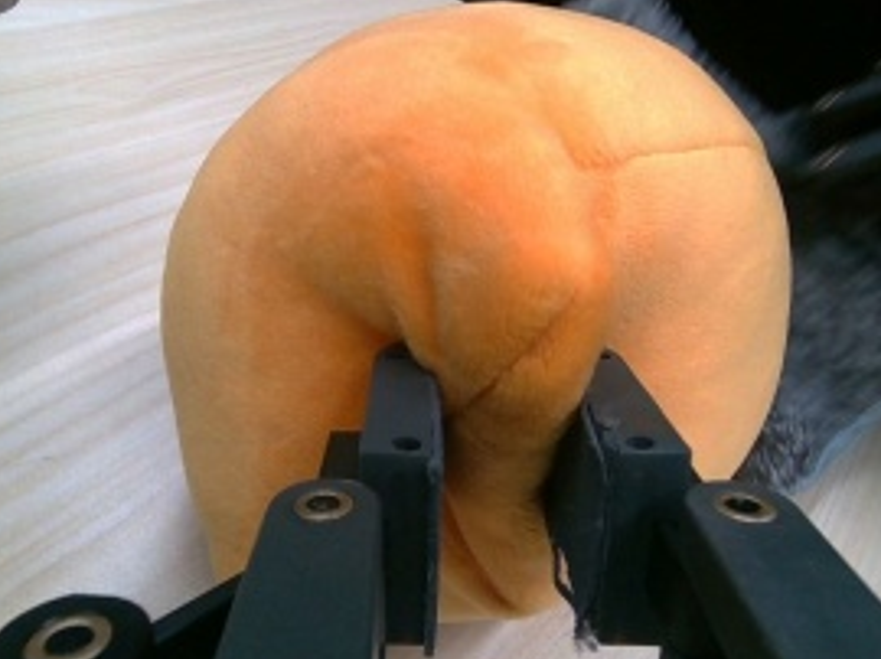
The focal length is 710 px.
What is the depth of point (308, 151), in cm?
9.1
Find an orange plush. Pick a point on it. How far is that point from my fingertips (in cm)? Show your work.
Where the fingertips would meet: pixel (491, 409), depth ~ 11.4 cm
Orange plush: pixel (484, 194), depth ~ 8.7 cm
Forward = object depth - fingertip depth = 8.7 - 11.4 = -2.7 cm
Right of the fingertips ~ -0.3 cm
Down from the fingertips ~ -2.8 cm
Distance = sqrt(forward**2 + right**2 + down**2) = sqrt((-2.7)**2 + (-0.3)**2 + (-2.8)**2) = 3.9 cm
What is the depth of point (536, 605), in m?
0.107
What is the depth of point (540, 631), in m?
0.171
